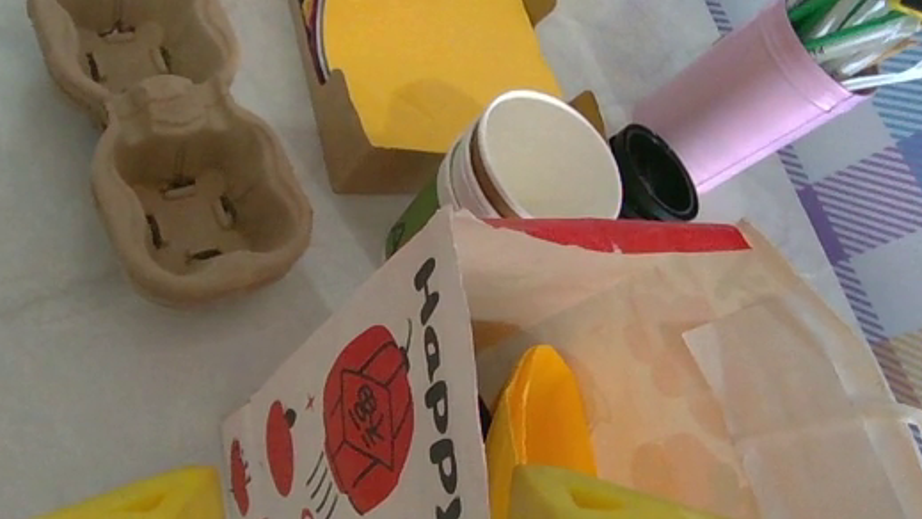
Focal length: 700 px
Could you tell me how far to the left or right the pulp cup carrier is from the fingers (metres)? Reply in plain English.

The left/right displacement of the pulp cup carrier relative to the tool tip is 0.102 metres to the left.

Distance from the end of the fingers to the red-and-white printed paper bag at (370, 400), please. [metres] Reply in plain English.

The straight-line distance between the gripper tips and the red-and-white printed paper bag is 0.114 metres.

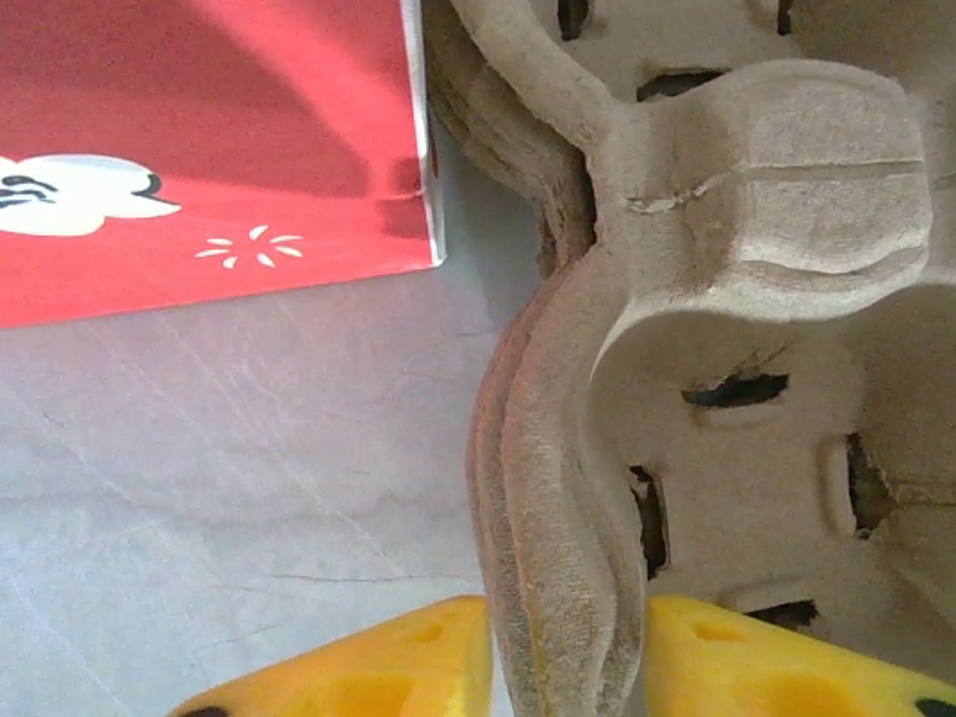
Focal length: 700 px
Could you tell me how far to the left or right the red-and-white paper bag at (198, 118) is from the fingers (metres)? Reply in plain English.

The left/right displacement of the red-and-white paper bag at (198, 118) relative to the tool tip is 0.042 metres to the left.

